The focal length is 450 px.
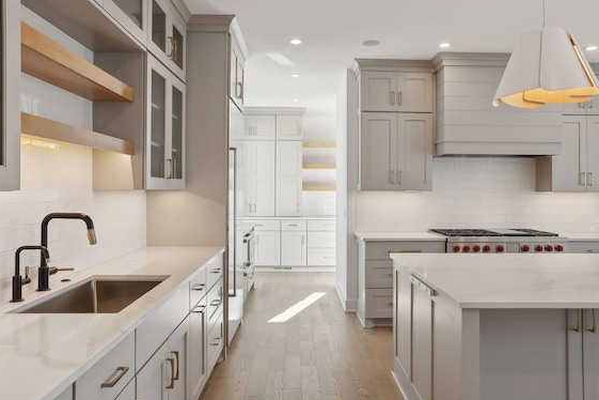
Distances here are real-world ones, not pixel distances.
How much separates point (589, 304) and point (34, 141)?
243 cm

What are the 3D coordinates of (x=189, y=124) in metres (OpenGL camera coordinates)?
(-0.84, 0.58, -3.44)

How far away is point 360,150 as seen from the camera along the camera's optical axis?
454 cm

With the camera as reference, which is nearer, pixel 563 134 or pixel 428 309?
pixel 428 309

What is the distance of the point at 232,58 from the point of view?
3565mm

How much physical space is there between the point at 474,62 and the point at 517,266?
96.0 inches

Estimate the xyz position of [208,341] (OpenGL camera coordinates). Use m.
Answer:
(-0.58, -0.90, -2.88)

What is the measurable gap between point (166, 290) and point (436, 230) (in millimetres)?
3355

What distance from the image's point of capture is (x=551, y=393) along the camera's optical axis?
1.92 metres

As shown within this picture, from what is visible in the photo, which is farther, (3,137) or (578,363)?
(578,363)

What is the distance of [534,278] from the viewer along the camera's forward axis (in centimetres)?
216

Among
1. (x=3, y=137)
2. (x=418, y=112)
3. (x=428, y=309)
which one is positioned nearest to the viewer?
(x=3, y=137)

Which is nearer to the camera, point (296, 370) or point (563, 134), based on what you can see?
point (296, 370)

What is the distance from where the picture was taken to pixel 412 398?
2.59m

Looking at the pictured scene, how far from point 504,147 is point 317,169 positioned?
3.68 meters

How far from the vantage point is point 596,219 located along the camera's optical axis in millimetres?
4863

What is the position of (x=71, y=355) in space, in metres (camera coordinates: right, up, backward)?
(-0.60, -0.41, -1.19)

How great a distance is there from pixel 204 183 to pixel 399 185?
2.03 meters

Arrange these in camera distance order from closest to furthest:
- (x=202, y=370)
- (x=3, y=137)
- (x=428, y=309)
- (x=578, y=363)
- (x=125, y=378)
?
(x=3, y=137), (x=125, y=378), (x=578, y=363), (x=428, y=309), (x=202, y=370)

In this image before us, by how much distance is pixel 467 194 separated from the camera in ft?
15.9

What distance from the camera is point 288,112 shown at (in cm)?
708

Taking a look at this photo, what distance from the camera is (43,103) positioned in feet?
6.93

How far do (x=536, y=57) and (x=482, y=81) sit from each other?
2.22 metres
